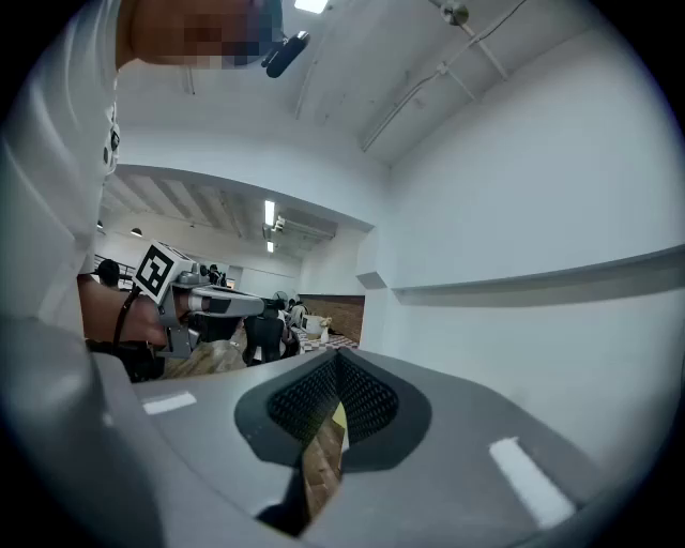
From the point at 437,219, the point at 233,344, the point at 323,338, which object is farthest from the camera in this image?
the point at 233,344

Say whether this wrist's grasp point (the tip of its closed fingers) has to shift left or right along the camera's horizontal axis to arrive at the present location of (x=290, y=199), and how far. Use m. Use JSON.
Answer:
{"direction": "left", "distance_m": 0.486}

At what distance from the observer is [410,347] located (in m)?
1.322

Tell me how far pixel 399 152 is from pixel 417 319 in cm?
194.1

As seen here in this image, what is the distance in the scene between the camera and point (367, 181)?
176.5cm

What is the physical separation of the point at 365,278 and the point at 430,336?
87.7 cm

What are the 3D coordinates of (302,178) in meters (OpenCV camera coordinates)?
(-0.386, -0.908, 1.443)

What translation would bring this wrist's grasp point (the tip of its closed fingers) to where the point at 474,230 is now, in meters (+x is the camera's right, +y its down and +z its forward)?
(0.874, -0.309, 0.749)

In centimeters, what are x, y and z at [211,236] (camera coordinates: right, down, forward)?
(-524.9, -137.0, 538.7)

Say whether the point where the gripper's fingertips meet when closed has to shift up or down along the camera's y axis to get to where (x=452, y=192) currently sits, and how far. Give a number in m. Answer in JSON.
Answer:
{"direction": "up", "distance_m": 0.667}

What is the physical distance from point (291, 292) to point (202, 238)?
4350mm

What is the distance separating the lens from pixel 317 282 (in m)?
4.264

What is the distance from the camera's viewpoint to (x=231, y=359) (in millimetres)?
2299

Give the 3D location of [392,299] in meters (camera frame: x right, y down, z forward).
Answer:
(0.501, 0.289, 1.529)

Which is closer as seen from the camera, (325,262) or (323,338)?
(323,338)

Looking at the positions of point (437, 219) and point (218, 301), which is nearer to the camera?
point (218, 301)

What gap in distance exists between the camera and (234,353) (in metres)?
2.581

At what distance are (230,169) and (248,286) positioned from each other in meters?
5.690

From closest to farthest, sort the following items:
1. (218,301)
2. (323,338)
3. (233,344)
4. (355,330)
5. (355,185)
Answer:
(218,301)
(355,185)
(323,338)
(355,330)
(233,344)

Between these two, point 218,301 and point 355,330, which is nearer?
point 218,301

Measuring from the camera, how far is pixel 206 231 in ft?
17.366

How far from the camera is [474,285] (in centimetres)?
92.6

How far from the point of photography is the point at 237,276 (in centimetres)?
585.0

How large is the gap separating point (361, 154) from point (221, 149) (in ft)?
5.262

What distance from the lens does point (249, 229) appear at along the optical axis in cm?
542.3

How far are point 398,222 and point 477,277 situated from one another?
1.017 metres

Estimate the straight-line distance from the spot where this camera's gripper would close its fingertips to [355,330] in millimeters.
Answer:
2367
